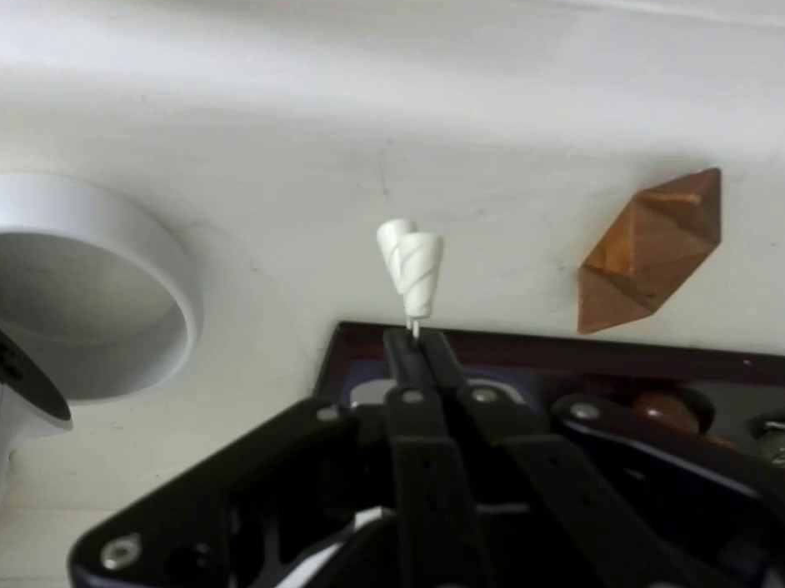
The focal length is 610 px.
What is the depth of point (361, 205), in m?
0.197
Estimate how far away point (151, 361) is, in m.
0.224
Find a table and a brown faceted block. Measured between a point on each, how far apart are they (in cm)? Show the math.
Table: pixel (269, 238), depth ≈ 20.5 cm
Brown faceted block: pixel (653, 247), depth ≈ 19.8 cm
Offset in the image plane ≈ 12.5 cm
Depth offset = 20.5 - 19.8 = 0.7 cm
Straight-line distance = √(offset in the image plane² + depth offset²) = √(12.5² + 0.7²) = 12.5 cm
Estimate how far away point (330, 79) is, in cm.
17.2
